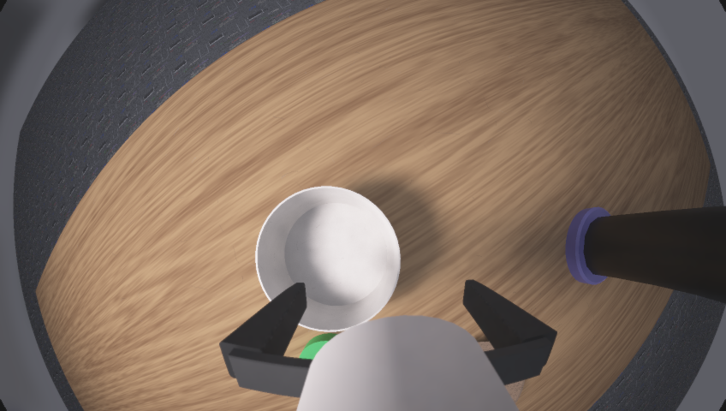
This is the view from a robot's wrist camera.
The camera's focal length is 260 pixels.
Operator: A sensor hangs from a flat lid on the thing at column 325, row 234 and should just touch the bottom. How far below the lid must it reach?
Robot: 5.1 cm
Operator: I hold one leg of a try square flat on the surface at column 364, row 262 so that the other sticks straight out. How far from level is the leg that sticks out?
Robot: 90°
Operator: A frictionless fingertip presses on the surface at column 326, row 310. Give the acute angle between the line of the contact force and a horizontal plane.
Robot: 8°
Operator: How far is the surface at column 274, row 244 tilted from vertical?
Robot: 6°
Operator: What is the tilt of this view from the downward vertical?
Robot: 7°
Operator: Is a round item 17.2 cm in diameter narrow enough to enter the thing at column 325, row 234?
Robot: no
